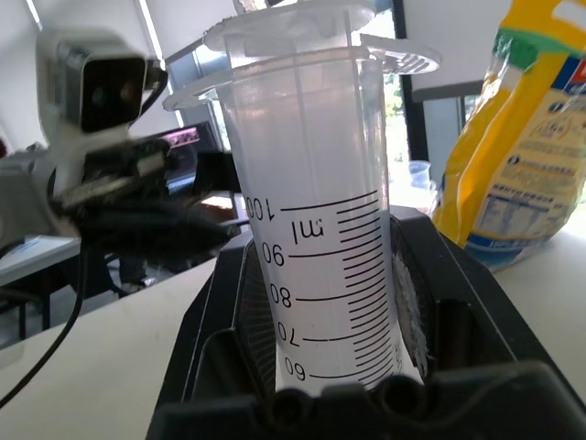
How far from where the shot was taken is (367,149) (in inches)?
2.95

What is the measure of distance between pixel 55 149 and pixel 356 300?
0.186 m

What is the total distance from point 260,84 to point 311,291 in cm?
4.4

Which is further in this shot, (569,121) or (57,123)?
(569,121)

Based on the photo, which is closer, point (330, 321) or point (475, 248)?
point (330, 321)

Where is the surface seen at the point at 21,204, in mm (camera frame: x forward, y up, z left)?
(215, 9, 160)

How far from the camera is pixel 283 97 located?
7.0 centimetres

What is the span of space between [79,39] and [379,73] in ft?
0.527

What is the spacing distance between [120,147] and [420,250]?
0.580ft

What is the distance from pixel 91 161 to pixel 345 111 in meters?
0.166

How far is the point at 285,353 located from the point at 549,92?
0.300 meters

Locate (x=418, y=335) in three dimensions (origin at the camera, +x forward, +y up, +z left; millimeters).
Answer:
(71, -23, -26)

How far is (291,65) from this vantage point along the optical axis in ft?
0.224

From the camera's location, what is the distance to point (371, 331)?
0.276 ft

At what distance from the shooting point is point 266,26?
0.071m

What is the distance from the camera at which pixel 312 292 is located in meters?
0.078

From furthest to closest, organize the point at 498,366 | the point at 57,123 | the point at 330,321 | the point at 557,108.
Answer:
1. the point at 557,108
2. the point at 57,123
3. the point at 330,321
4. the point at 498,366

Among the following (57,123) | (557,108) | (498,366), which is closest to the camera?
(498,366)

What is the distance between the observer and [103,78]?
17.4 cm

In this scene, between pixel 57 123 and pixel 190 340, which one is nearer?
pixel 190 340

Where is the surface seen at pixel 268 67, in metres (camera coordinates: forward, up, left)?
(0.069, 0.029, 0.004)

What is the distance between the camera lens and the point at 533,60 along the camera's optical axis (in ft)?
0.885

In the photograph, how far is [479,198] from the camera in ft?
1.050
